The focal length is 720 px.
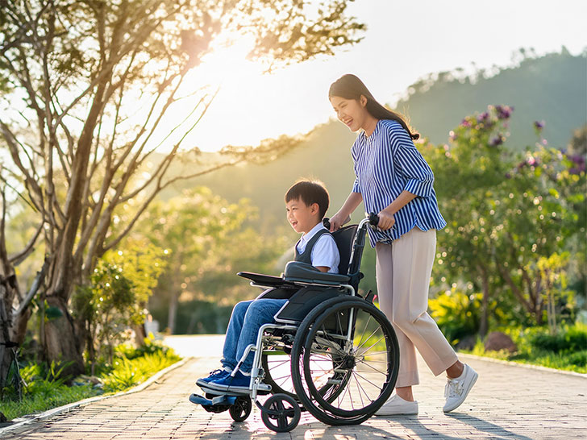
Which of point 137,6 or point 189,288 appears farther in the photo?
point 189,288

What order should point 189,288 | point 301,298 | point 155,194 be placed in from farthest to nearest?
point 189,288 > point 155,194 > point 301,298

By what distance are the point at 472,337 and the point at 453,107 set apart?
184ft

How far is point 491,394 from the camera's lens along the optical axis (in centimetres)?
506

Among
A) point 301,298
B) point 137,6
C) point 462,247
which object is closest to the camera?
point 301,298

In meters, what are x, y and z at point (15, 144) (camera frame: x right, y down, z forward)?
(-3.07, -0.83, 8.01)

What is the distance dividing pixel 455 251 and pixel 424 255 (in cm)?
829

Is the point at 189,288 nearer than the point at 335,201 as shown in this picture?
Yes

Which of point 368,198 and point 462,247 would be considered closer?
point 368,198

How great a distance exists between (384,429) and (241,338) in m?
0.79

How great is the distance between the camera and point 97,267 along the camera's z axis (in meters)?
7.39

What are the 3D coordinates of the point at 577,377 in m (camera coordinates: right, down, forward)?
(2.55, 1.41, 6.49)

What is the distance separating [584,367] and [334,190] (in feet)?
172

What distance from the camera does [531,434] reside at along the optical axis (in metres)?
3.08

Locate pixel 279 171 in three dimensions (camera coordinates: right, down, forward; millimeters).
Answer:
(-1394, -4821, 71625)

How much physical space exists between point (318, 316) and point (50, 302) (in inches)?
160

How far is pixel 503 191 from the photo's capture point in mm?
12391

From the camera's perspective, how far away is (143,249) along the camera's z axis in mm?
8539

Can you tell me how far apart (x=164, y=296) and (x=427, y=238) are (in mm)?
29474

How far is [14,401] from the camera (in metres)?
4.87

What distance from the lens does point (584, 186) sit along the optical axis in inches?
628

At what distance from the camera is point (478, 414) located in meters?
3.82

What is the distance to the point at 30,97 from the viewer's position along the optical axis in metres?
7.45
